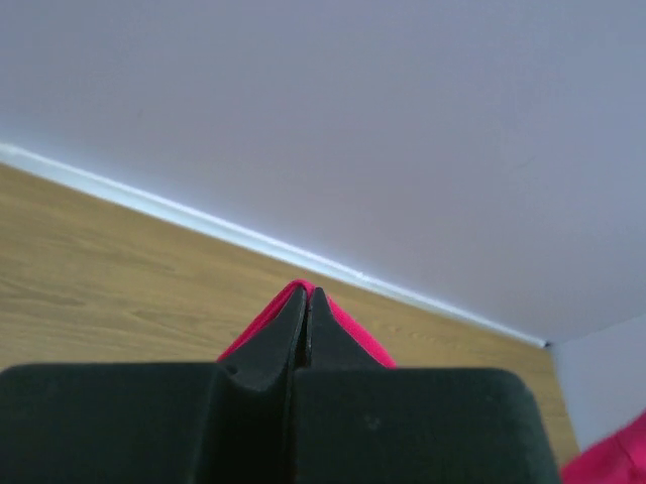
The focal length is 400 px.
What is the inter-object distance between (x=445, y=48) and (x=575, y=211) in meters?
0.336

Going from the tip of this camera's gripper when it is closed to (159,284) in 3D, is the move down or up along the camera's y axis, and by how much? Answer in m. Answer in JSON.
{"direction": "down", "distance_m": 0.031}

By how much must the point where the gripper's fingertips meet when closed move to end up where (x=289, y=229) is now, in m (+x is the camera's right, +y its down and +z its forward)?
(-0.051, -0.046, 0.478)

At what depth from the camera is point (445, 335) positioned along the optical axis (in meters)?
0.758

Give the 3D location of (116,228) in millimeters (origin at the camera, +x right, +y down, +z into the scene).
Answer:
(-277, -24, 520)

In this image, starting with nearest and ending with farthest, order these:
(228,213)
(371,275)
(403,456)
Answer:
(403,456) → (228,213) → (371,275)

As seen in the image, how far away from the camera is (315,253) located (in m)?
0.674

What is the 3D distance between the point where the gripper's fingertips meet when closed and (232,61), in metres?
0.343

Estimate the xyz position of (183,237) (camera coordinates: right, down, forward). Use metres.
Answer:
(-0.205, -0.014, 0.567)

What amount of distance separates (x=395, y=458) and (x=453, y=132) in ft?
1.594

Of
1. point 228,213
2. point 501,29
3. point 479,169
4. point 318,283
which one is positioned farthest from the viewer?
point 318,283

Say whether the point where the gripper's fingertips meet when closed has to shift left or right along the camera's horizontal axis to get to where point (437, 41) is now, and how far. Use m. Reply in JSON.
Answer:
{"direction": "right", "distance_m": 0.115}

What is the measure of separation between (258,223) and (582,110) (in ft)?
1.465

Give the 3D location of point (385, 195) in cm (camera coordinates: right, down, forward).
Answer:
(8.3, -7.3, 55.5)

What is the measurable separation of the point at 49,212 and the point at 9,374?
0.555 metres

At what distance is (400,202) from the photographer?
1.857 feet

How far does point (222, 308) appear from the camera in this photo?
54.3cm

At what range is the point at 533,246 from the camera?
63.9 cm

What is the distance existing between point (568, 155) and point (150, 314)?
0.555 meters

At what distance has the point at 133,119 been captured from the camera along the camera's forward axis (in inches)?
18.42

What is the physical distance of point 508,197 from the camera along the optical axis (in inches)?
21.65

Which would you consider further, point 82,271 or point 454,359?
point 454,359

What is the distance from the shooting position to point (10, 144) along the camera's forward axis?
0.505 m

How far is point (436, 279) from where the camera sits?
0.732 metres

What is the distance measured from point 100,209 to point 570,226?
67.7cm

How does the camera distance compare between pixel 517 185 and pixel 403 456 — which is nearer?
pixel 403 456

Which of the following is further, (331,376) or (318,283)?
(318,283)
